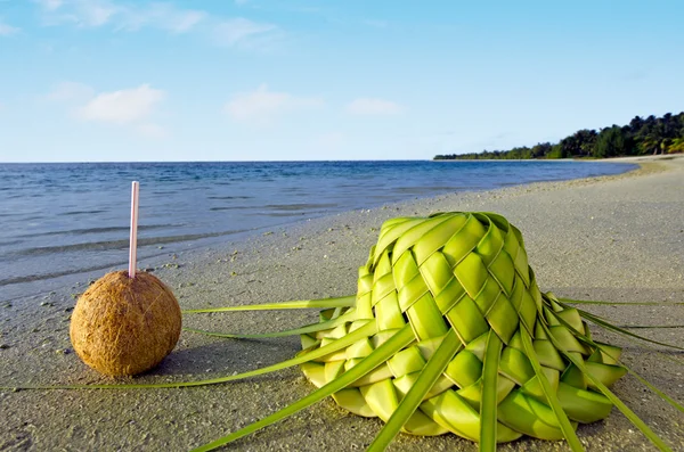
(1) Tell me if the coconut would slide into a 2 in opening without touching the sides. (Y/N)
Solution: N
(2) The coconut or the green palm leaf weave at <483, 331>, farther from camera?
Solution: coconut
